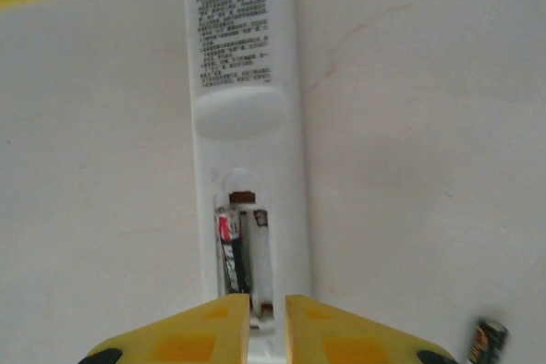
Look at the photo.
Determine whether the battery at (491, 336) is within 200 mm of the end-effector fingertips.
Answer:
Yes
